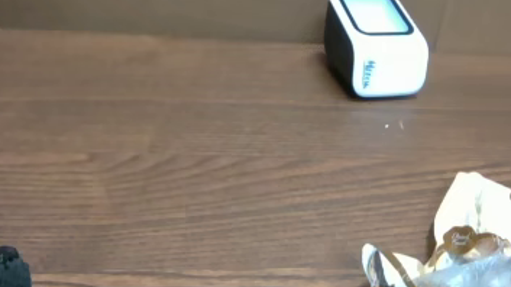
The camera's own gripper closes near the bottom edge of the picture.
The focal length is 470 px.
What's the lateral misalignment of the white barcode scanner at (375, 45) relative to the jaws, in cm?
Right 9.7 cm.
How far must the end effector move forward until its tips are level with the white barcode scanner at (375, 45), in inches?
Roughly 15.5 in.
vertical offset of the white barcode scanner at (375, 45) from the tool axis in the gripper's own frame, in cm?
Down 8.4 cm.
